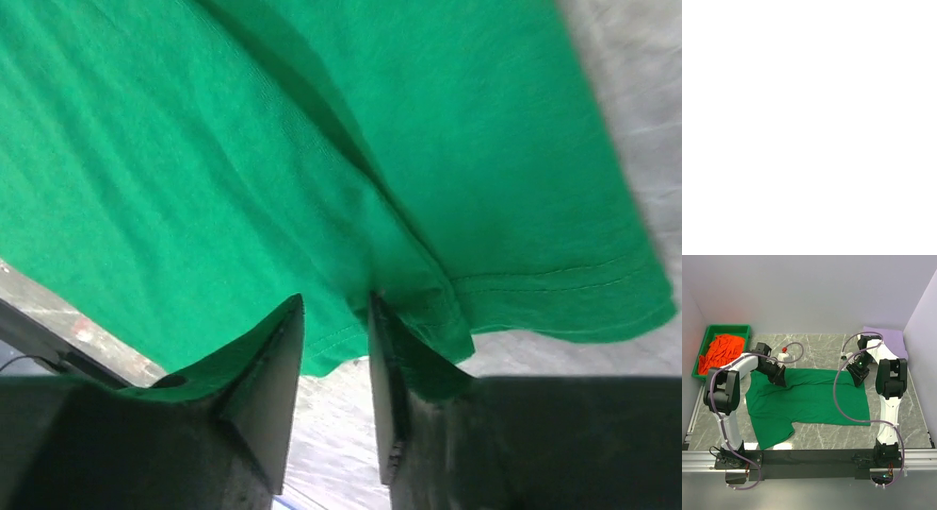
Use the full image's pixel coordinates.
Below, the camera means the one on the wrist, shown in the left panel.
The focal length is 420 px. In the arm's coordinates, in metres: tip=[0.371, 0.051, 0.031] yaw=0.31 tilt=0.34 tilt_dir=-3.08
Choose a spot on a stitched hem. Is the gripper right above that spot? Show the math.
Stitched hem: at (351, 340)
Where the gripper would land: (346, 279)
Gap right in the picture ≈ 0.001 m
Gap up in the picture ≈ -0.041 m
Picture right, in the arm's axes = (cos(yaw), sin(yaw)) = (cos(0.31), sin(0.31)) = (0.952, 0.305)
Picture up, in the arm's axes = (-sin(yaw), cos(yaw)) = (-0.305, 0.952)
Move = gap right × picture right + gap up × picture up = 0.001 × (0.952, 0.305) + (-0.041) × (-0.305, 0.952) = (0.013, -0.039) m
Goal = tip + move = (0.371, 0.051) + (0.013, -0.039) = (0.384, 0.012) m
Length of the move = √(0.013² + (-0.039)²) = 0.041 m
Lined up (within 0.02 m)? 0.041 ≥ 0.02, so no
